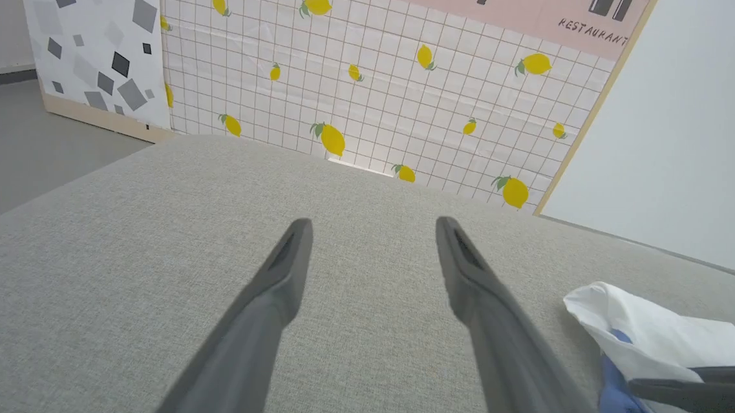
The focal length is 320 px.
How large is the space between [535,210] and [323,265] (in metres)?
0.92

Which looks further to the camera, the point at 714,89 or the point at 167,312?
the point at 714,89

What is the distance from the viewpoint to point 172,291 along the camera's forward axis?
0.24m

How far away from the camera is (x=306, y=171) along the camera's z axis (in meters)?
0.46

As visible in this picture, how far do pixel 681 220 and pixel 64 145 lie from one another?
222.7 centimetres

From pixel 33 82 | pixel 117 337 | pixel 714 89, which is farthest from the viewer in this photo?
pixel 33 82

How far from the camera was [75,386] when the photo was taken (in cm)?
17.3

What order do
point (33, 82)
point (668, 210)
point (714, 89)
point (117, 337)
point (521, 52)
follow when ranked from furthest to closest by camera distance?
1. point (33, 82)
2. point (668, 210)
3. point (714, 89)
4. point (521, 52)
5. point (117, 337)

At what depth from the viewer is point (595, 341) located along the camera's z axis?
283 mm

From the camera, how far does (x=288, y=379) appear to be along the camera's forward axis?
0.20 m

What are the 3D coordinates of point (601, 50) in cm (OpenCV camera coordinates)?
(58.9, -39.5, 79.0)

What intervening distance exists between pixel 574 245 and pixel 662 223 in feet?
3.55

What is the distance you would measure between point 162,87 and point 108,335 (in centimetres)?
110.0

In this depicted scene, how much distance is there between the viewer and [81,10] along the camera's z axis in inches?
37.23

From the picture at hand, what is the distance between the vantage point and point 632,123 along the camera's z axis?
101.4 centimetres

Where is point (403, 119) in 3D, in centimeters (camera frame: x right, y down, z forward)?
(10.5, -26.3, 95.9)

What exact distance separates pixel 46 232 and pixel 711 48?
1.50 metres

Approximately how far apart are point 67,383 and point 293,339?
13.3 centimetres

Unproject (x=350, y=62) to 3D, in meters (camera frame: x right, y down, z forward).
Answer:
(-0.049, -0.412, 0.905)

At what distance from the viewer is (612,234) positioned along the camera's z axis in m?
1.21

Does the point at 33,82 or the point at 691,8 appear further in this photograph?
the point at 33,82

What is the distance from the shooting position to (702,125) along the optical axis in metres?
0.98

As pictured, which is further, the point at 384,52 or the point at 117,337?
the point at 384,52
